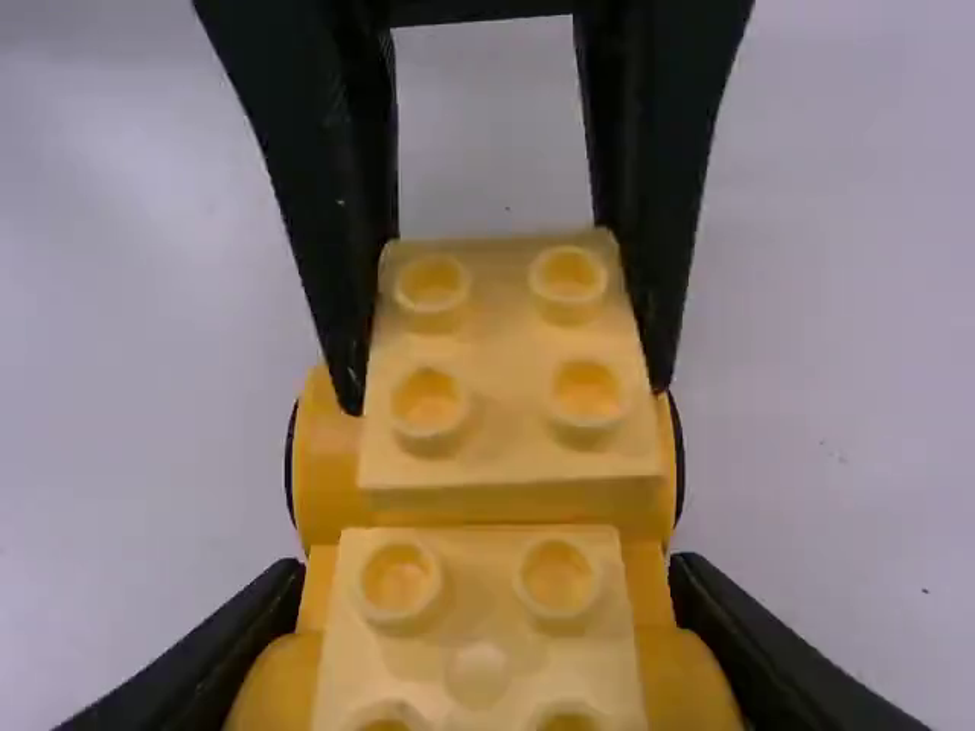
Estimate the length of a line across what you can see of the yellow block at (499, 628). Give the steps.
Real size: about 3.0 cm
Edge pixels: (328, 628), (631, 628)
Size in the image = 631 - 328 = 303 px
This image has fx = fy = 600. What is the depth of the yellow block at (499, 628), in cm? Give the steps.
Depth = focal length * real size / size in the image = 600 * 3.0 / 303 = 5.9 cm
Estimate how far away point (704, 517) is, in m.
0.11
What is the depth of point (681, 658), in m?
0.06
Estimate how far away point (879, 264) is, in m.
0.14
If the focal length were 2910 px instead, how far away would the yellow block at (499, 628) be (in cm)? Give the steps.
Depth = focal length * real size / size in the image = 2910 * 3.0 / 303 = 28.8 cm
